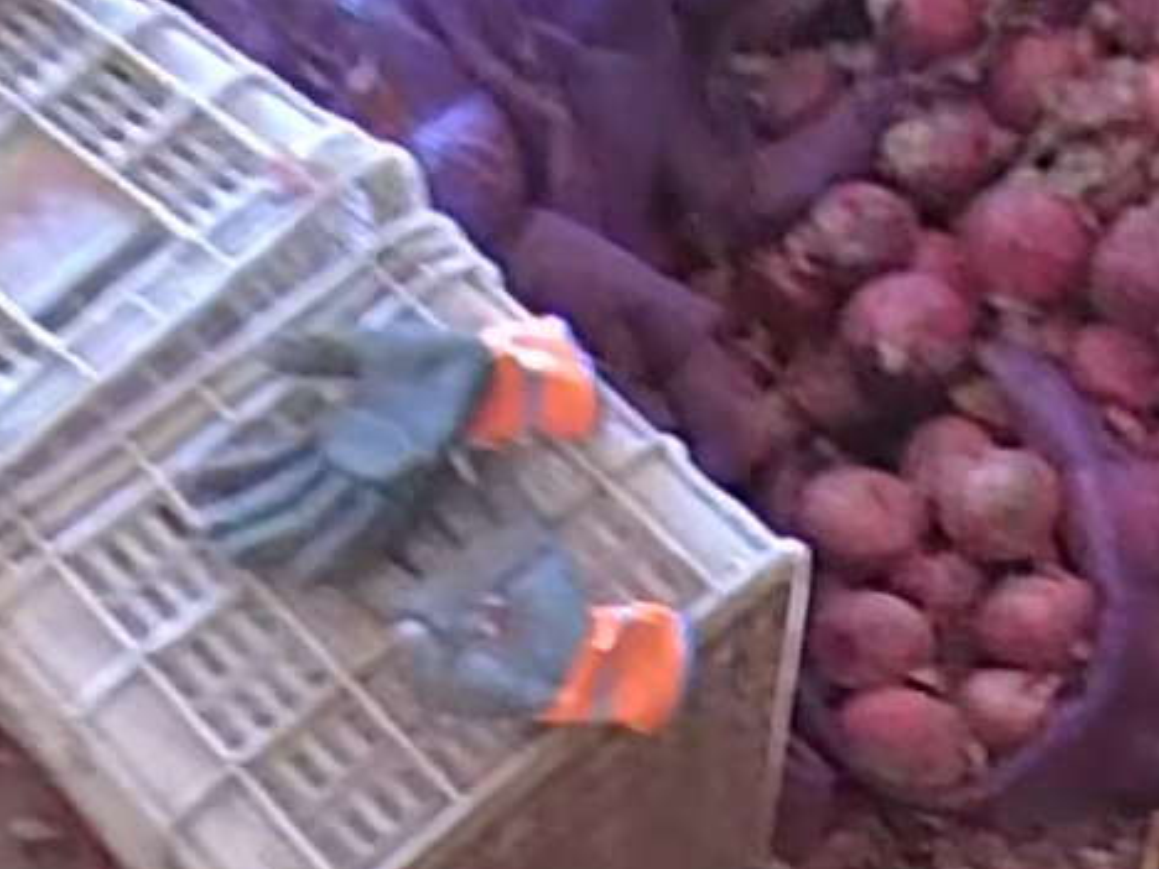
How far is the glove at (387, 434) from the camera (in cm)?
92.8
